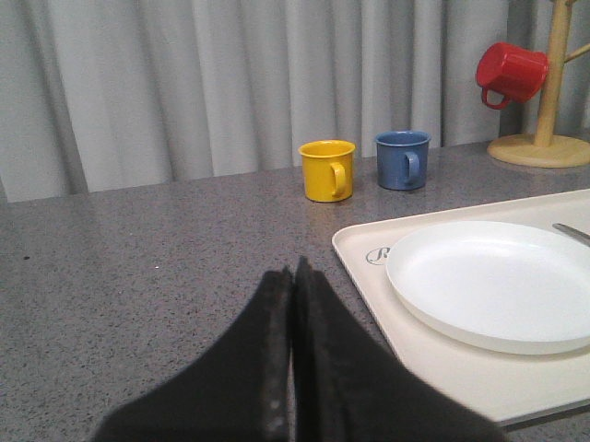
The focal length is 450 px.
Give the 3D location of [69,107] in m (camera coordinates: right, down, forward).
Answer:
(-0.346, -0.143, 0.697)

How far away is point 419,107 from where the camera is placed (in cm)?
79.8

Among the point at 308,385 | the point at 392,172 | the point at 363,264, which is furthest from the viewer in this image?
the point at 392,172

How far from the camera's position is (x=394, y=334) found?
0.356 m

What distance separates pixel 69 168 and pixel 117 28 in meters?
0.242

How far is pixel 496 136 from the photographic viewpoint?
847mm

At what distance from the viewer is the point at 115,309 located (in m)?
0.422

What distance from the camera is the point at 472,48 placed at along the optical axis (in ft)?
2.574

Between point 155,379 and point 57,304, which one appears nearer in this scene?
point 155,379

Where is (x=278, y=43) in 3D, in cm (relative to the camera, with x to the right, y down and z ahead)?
(-2.7, -25.3, 73.2)

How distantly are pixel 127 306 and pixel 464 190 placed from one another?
45.3 cm

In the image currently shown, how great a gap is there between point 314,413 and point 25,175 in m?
0.778

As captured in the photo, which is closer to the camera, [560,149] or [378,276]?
[378,276]

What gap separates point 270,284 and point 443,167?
665 mm

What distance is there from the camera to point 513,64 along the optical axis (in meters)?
0.650

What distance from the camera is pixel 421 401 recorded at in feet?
0.206

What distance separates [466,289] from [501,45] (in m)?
0.436

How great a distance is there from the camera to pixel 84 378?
1.114ft

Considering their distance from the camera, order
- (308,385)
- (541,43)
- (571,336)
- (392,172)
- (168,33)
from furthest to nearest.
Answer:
(541,43) → (168,33) → (392,172) → (571,336) → (308,385)

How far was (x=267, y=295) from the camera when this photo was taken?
104 millimetres

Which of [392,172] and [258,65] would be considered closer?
[392,172]

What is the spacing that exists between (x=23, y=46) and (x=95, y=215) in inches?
10.72

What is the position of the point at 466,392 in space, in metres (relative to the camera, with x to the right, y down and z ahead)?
(0.111, 0.126, 0.298)
